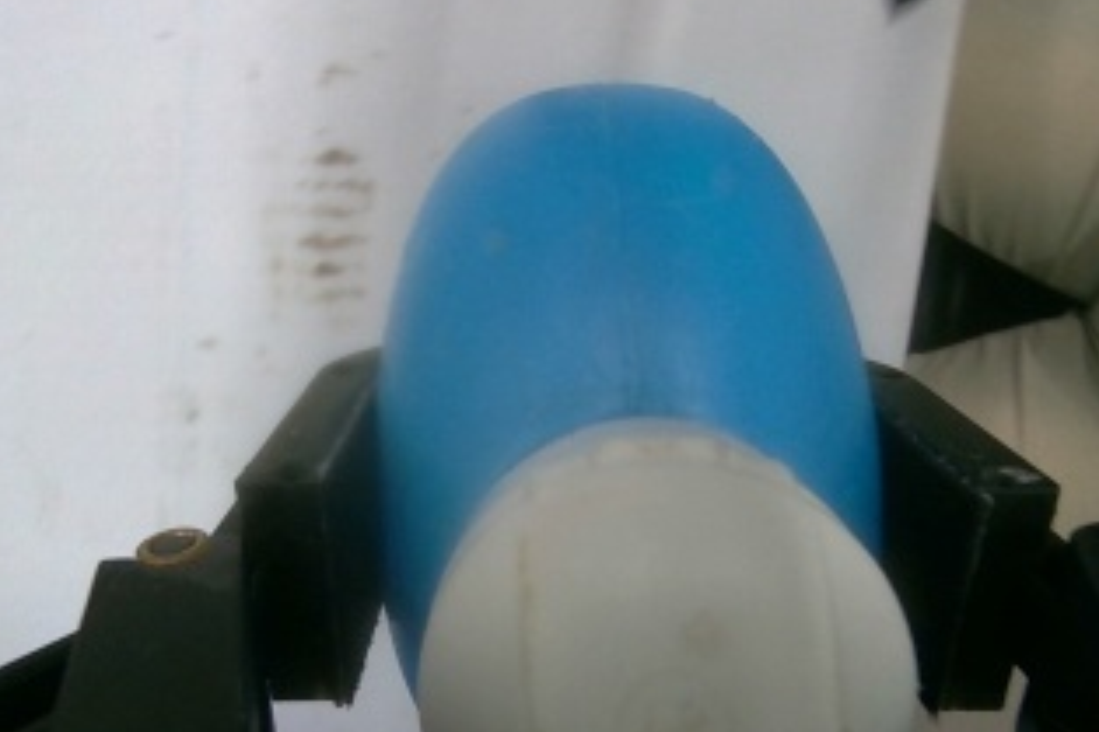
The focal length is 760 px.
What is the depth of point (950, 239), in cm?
51.3
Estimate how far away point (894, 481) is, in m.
0.087
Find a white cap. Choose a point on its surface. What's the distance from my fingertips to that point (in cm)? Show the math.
Where the fingertips would meet: at (597, 429), depth ≈ 11.4 cm
White cap: at (670, 653), depth ≈ 5.6 cm
Ahead = object depth - fingertip depth = 5.6 - 11.4 = -5.8 cm
Right of the fingertips ≈ 0.1 cm
Down from the fingertips ≈ 1.3 cm
Distance = √(ahead² + right² + down²) = √((-5.8)² + 0.1² + 1.3²) = 5.9 cm
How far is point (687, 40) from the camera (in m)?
0.296
